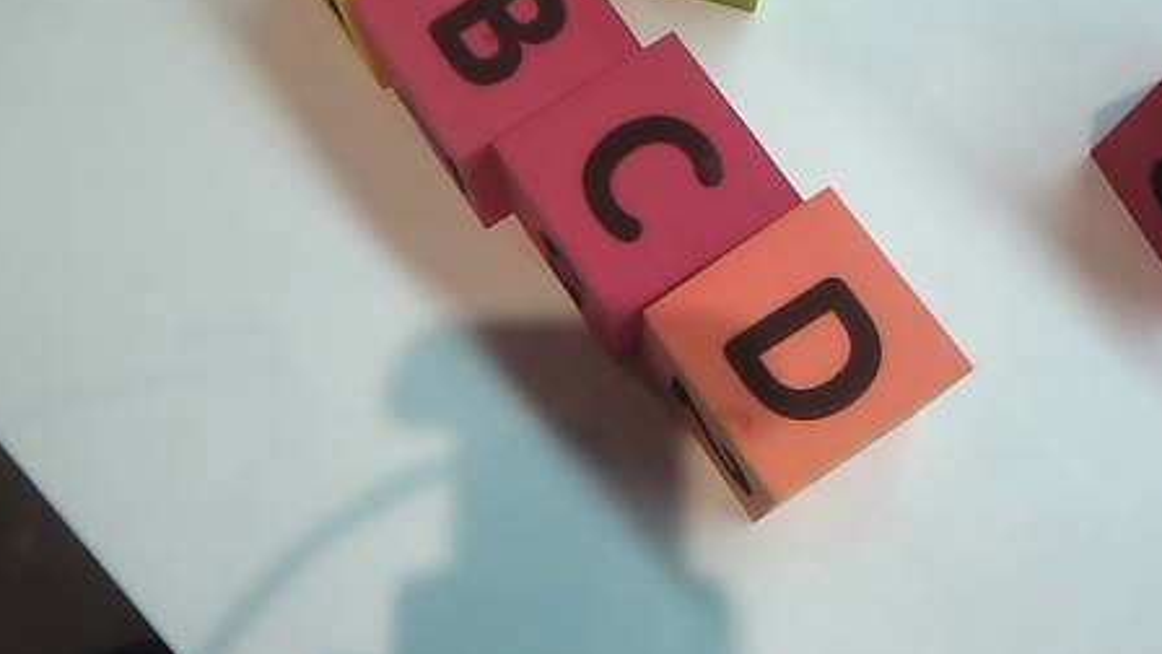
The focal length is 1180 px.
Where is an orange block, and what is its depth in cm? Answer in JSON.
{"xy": [794, 351], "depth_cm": 24.8}
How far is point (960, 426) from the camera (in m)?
0.292
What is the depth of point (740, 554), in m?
0.288
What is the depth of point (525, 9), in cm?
27.3
